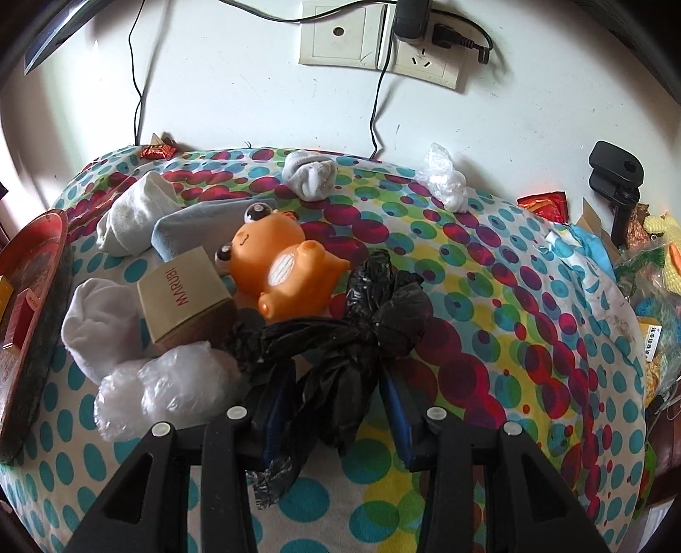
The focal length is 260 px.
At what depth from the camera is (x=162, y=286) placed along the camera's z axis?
0.363ft

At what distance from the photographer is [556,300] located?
7.16 inches

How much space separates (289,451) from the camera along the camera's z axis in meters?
0.09

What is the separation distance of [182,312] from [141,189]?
12.3cm

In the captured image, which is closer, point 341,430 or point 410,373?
point 341,430

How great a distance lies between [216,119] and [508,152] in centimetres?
37.6

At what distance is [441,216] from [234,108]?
0.28 metres

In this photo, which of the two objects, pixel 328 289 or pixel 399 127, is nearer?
pixel 328 289

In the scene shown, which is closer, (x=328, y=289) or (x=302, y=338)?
(x=302, y=338)

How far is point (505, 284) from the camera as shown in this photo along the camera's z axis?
0.19m

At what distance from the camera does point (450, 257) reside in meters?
0.20

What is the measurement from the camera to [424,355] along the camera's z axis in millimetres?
147

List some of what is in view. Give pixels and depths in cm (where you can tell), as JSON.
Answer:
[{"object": "tan MARUBI box", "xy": [183, 293], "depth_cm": 10.9}, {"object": "clear plastic bag", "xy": [170, 391]}, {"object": "crumpled black plastic bag", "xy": [362, 323], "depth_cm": 12.2}, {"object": "dotted cloth", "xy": [489, 340], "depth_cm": 15.5}]

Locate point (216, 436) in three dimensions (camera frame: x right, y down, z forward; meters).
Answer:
(-0.035, 0.042, 0.062)

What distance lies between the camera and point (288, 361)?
0.11 metres

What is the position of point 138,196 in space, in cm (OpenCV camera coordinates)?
(-15.0, -7.4, 14.6)

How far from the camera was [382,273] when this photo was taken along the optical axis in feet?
0.45

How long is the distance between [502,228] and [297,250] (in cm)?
23.8
